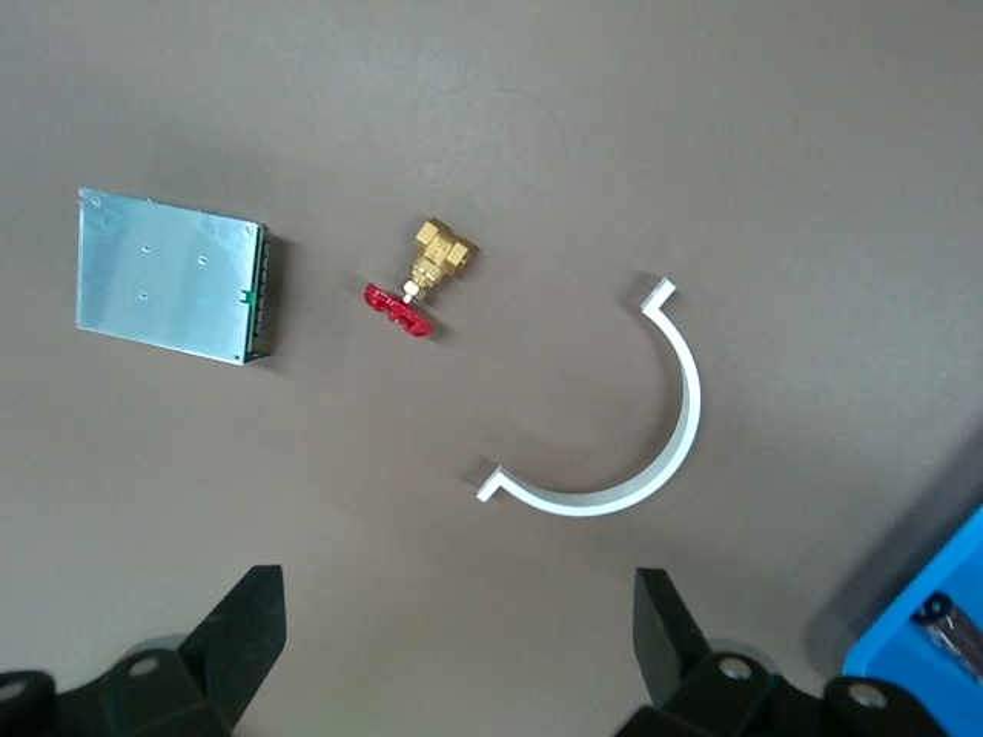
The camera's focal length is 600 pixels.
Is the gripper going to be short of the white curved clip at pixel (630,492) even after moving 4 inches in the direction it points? yes
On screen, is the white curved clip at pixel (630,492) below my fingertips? no
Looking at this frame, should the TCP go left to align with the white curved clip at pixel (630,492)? no
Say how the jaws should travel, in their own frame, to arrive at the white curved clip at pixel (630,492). right by 4.1 inches, then down by 1.6 inches, then forward by 9.8 inches
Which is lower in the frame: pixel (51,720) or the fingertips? pixel (51,720)
